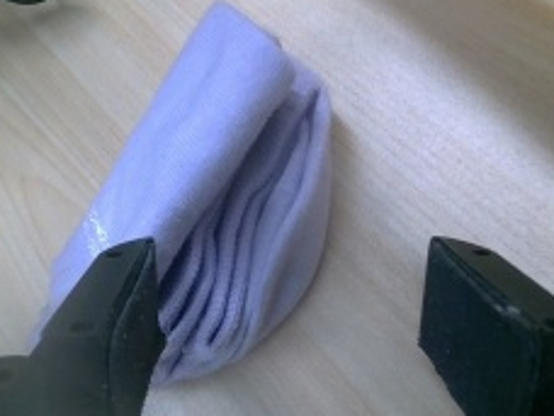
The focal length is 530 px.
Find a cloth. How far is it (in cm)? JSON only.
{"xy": [217, 183], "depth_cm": 11.7}
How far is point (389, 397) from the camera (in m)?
0.120
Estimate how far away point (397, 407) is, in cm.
11.9
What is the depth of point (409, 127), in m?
0.128
